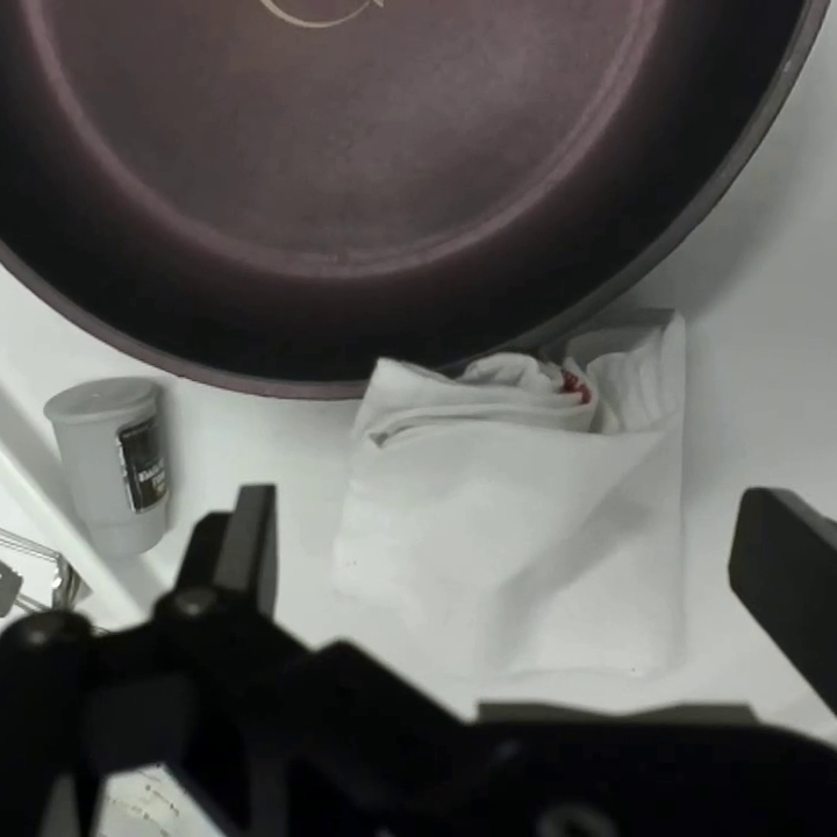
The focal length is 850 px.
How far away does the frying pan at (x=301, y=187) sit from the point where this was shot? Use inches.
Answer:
13.2 in, roughly.
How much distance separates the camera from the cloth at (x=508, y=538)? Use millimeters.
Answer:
The cloth at (x=508, y=538) sits about 285 mm away.
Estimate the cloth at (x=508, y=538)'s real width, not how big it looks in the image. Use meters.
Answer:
I'd put it at 0.128 m.
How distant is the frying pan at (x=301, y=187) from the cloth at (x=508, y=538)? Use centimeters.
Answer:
Approximately 15.7 cm.
